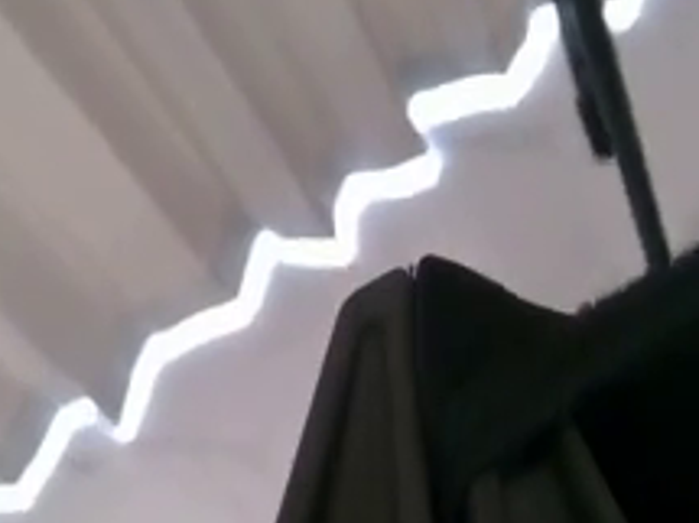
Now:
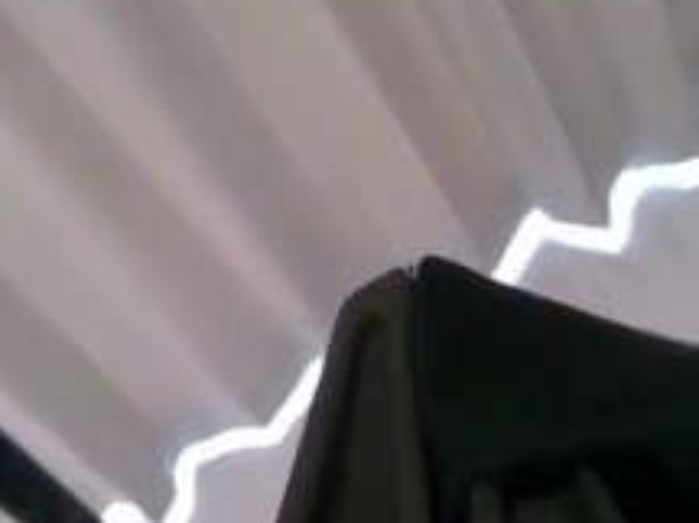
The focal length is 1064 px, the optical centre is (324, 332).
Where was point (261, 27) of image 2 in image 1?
out of view
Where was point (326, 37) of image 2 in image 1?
[21, 75]
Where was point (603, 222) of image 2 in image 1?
[330, 234]
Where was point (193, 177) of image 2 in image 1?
out of view
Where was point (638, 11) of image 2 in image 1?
[328, 28]
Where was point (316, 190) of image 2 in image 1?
[34, 231]
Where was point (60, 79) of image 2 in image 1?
out of view
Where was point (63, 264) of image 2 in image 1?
out of view
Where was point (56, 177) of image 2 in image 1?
out of view
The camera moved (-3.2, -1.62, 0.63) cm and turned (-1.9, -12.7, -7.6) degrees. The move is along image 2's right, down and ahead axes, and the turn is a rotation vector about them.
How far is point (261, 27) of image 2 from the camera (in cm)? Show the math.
In image 1: out of view, so can't triangulate
Depth: about 120.0 cm
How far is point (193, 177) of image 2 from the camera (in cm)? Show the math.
In image 1: out of view, so can't triangulate
Depth: about 128.1 cm
